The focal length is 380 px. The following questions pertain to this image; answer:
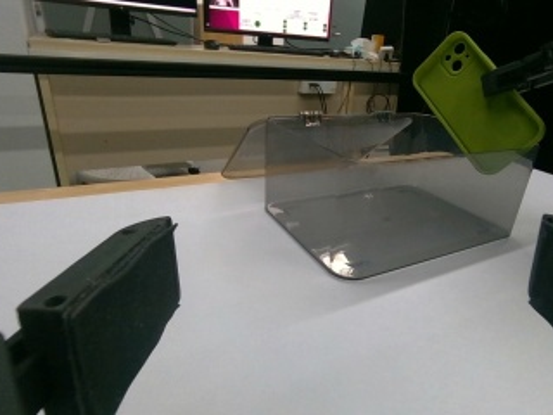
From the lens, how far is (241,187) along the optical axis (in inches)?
18.72

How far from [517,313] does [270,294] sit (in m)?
0.18

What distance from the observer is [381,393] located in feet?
0.65

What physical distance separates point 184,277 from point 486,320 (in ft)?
0.73

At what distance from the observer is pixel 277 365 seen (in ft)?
0.70

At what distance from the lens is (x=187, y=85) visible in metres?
1.41

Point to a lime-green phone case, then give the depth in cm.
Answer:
(476, 102), 37.8 cm

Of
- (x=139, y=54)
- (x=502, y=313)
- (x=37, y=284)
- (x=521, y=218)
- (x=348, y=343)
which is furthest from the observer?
(x=139, y=54)

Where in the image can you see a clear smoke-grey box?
(379, 199)

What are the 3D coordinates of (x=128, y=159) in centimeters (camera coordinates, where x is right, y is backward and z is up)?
(-53.9, -143.9, 17.5)

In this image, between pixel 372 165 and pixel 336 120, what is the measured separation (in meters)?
0.18

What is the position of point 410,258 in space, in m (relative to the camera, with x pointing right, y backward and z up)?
(0.114, -0.310, -0.044)

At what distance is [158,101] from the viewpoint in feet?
4.58

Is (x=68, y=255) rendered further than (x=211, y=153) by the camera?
No

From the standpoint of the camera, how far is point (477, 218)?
0.33 metres

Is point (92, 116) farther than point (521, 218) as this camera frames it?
Yes

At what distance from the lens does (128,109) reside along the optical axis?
1368 mm

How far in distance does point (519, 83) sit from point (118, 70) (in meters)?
0.97

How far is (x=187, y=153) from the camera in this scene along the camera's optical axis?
1523mm
